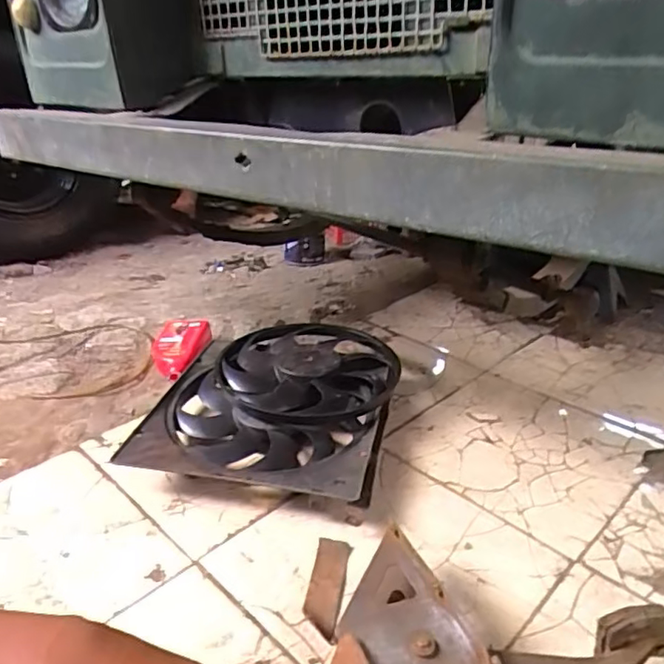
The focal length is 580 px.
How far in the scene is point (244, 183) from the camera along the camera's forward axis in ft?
2.741

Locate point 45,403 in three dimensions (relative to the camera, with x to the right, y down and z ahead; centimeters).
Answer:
(-58.7, 14.6, 119.3)

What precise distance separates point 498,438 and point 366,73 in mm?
690

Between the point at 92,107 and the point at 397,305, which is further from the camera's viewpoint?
the point at 397,305

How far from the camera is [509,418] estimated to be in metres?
1.160

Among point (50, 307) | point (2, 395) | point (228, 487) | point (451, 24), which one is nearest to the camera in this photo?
point (451, 24)

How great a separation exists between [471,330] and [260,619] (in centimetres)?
90.5

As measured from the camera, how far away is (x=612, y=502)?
95.1cm

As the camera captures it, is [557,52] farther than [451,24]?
No

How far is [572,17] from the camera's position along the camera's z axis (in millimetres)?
570

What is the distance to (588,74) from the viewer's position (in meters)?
0.583

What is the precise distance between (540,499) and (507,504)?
6.0 cm

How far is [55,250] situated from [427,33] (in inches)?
55.08

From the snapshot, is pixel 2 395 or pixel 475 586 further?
pixel 2 395

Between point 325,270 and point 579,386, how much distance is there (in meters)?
0.833

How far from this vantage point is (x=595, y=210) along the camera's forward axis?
56.4 cm

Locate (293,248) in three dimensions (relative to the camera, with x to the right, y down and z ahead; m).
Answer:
(-0.121, -0.266, 1.846)

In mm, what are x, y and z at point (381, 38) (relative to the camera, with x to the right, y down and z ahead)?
(68, -405, 803)

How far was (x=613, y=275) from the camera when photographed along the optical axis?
1.444 metres

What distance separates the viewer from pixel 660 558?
0.853 meters

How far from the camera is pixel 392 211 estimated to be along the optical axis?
68.7 centimetres

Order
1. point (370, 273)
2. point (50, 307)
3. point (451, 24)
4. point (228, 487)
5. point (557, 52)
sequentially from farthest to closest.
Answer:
point (370, 273) > point (50, 307) > point (228, 487) > point (451, 24) > point (557, 52)

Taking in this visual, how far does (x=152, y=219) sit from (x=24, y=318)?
76.1 cm
